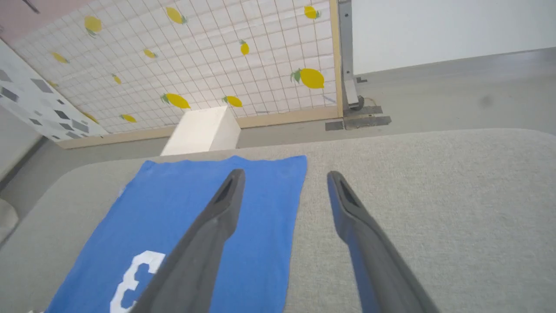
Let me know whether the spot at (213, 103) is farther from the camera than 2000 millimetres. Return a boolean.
false
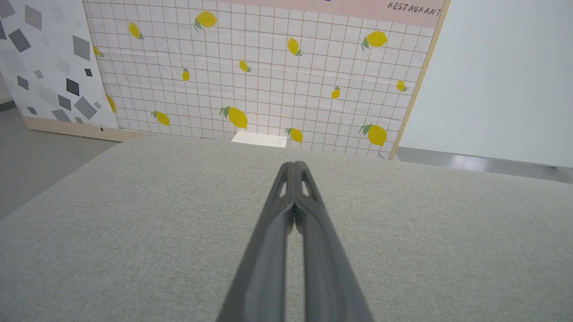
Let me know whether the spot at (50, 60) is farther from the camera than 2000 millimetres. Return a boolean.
false
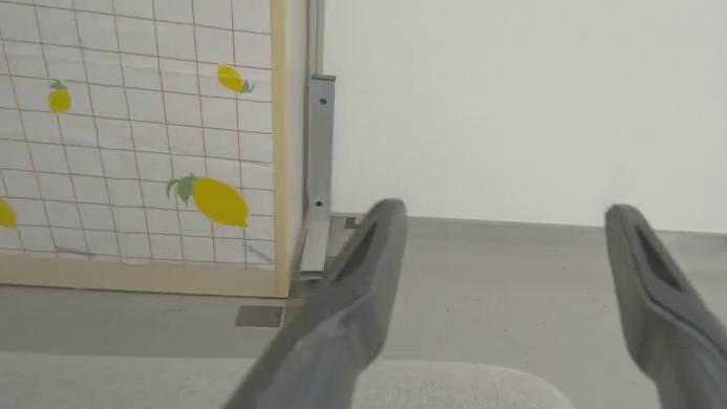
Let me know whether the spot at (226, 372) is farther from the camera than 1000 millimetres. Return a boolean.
false
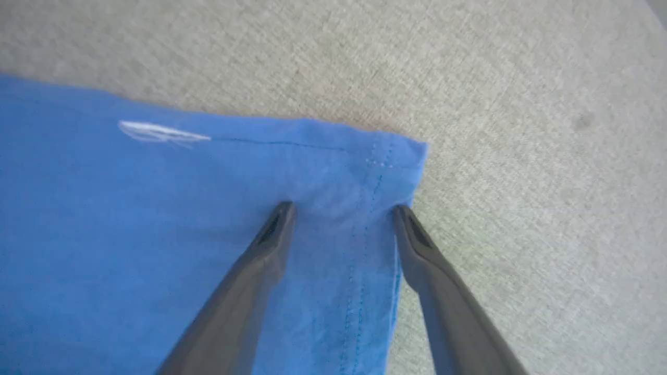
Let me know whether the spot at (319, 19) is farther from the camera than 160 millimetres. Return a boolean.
false
